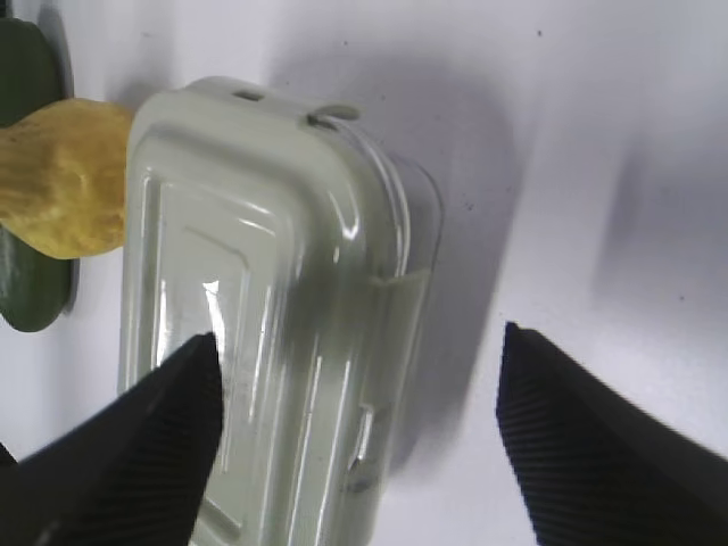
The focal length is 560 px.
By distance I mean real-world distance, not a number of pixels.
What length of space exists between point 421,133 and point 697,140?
78mm

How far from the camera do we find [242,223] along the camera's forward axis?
14.6 cm

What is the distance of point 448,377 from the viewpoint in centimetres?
18.7

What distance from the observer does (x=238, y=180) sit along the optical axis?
0.473 ft

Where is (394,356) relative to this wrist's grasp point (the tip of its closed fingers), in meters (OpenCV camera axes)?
(0.008, 0.002, 0.025)

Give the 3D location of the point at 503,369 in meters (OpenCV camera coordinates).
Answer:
(0.029, 0.025, 0.119)

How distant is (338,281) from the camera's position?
0.133 m

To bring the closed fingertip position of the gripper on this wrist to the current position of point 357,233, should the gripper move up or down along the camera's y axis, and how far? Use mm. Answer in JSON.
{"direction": "up", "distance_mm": 30}

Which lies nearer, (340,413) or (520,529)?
(340,413)

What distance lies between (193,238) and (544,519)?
0.114 meters

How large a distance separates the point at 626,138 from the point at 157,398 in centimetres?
12.4

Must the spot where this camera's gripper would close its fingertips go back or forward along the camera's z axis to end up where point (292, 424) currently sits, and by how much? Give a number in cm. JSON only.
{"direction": "forward", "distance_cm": 2.6}

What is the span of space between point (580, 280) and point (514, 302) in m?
0.021

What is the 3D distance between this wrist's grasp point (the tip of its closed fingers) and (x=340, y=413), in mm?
27

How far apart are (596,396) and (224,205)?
10.2 cm

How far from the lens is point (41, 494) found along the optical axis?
0.064 meters

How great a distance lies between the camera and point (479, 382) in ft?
0.590

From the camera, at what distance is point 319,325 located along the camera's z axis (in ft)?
0.451

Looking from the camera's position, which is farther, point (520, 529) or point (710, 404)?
point (520, 529)

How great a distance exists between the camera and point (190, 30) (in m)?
0.246

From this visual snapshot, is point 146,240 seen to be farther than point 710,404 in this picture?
Yes

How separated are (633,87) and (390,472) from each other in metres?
0.152

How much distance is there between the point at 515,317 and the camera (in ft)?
0.553

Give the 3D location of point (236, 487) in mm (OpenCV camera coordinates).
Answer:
(-38, 69, 165)

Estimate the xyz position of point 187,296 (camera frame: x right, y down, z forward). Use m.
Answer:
(-0.054, 0.013, 0.168)
